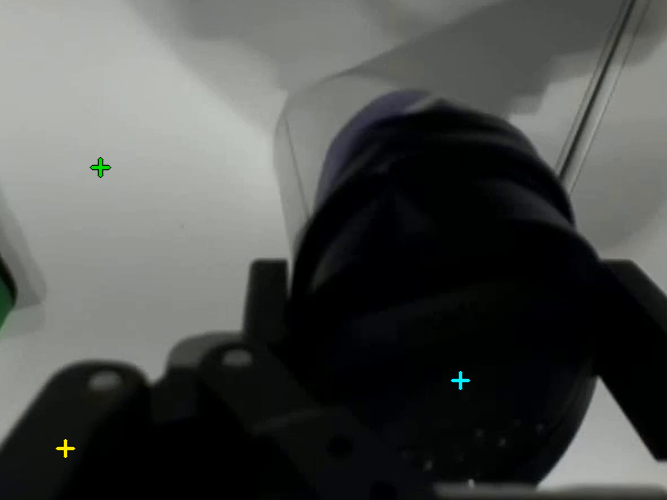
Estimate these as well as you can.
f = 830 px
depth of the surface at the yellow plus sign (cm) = 10
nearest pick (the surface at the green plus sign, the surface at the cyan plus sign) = surface at the cyan plus sign
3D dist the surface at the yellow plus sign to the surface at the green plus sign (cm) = 16
